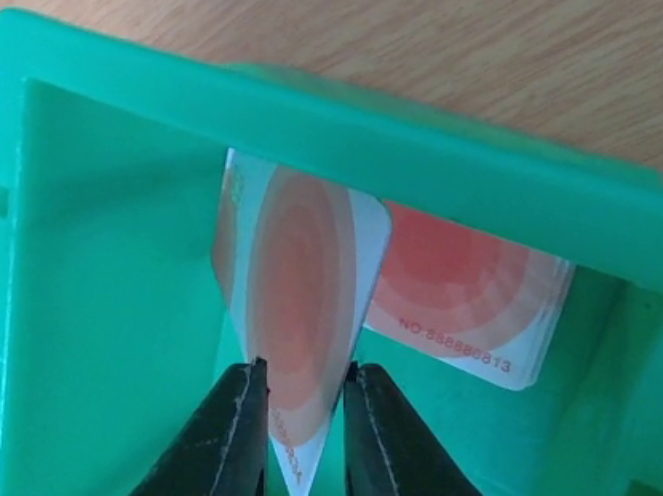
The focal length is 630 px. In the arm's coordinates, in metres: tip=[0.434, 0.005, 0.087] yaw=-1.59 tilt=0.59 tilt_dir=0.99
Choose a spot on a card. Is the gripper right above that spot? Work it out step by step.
Card: at (467, 297)
Where the gripper would land: (431, 286)
Gap right in the picture ≈ 0.008 m
Gap up in the picture ≈ -0.001 m
Picture right, in the arm's axes = (cos(yaw), sin(yaw)) = (cos(-1.59), sin(-1.59)) = (-0.019, -1.000)
Picture up, in the arm's axes = (-sin(yaw), cos(yaw)) = (1.000, -0.019)
Move = gap right * picture right + gap up * picture up = 0.008 * (-0.019, -1.000) + (-0.001) * (1.000, -0.019) = (-0.001, -0.008) m
New position = tip + move = (0.434, 0.005) + (-0.001, -0.008) = (0.433, -0.003) m
Length of the move = sqrt((-0.001)^2 + (-0.008)^2) = 0.008 m
Lined up (within 0.02 m)? 0.008 < 0.02, so yes
